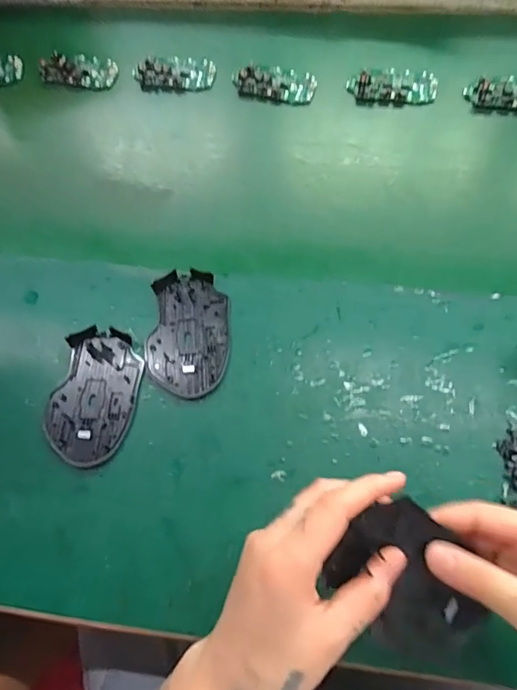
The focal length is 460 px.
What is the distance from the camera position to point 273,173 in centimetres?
48.6

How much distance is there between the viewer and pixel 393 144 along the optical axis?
19.45 inches

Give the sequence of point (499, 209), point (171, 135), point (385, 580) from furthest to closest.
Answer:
point (171, 135), point (499, 209), point (385, 580)

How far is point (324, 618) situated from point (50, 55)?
670 millimetres

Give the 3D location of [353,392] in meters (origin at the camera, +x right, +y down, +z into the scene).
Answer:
(0.081, 0.040, 0.389)

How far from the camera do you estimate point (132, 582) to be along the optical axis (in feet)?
1.128

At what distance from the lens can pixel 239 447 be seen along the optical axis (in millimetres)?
375

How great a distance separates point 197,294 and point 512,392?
0.284 meters

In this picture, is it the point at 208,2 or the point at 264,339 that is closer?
the point at 264,339

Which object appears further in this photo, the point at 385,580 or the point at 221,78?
the point at 221,78

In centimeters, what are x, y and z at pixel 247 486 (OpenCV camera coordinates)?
(-0.8, 11.3, 36.5)

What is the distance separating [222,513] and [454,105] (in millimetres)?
498

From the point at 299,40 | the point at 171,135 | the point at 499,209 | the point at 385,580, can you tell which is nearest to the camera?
the point at 385,580

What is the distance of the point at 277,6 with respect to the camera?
1.978 feet

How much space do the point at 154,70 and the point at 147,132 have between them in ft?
0.310

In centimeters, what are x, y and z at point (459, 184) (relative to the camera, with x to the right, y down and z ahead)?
(20.6, -16.5, 46.9)

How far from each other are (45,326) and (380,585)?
35.3 centimetres

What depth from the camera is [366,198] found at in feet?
1.520

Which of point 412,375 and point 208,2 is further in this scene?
point 208,2

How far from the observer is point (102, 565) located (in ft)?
1.144

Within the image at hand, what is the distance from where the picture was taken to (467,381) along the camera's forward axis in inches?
15.19

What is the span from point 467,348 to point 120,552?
1.082 feet

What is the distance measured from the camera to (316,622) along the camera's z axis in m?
0.233
